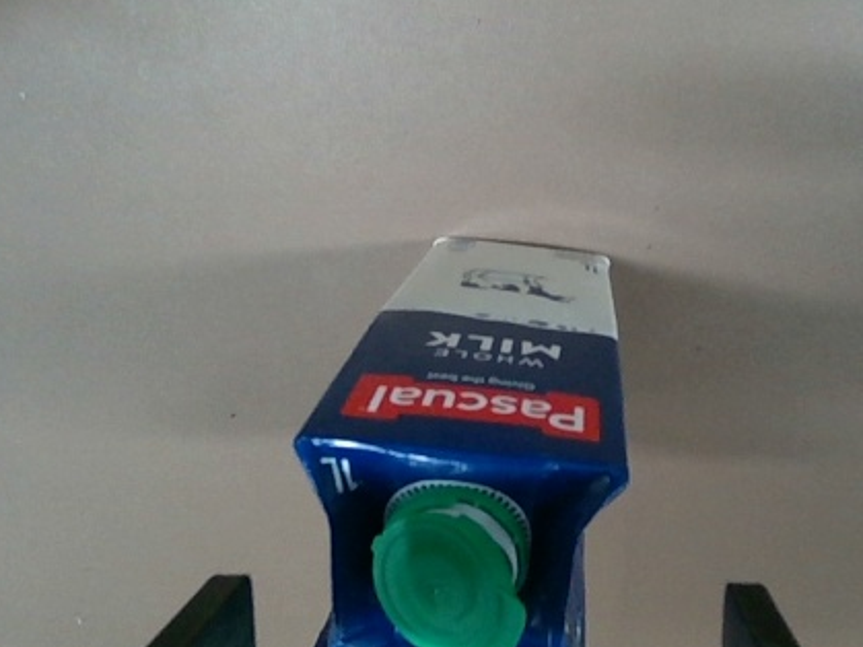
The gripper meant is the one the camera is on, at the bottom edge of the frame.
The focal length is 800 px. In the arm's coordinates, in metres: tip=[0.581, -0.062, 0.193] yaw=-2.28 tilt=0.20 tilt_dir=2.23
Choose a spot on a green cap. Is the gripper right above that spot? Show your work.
Green cap: at (454, 542)
Spot straight below the gripper: (489, 626)
Gap right in the picture ≈ -0.005 m
Gap up in the picture ≈ 0.024 m
Picture right, in the arm's axes = (cos(yaw), sin(yaw)) = (cos(-2.28), sin(-2.28)) = (-0.651, -0.759)
Picture up, in the arm's axes = (-sin(yaw), cos(yaw)) = (0.759, -0.651)
Move = gap right × picture right + gap up × picture up = -0.005 × (-0.651, -0.759) + 0.024 × (0.759, -0.651) = (0.021, -0.012) m
Goal = tip + move = (0.581, -0.062) + (0.021, -0.012) = (0.602, -0.074) m
Length of the move = √(0.021² + (-0.012)²) = 0.024 m
Lined up (within 0.02 m)? 0.024 ≥ 0.02, so no
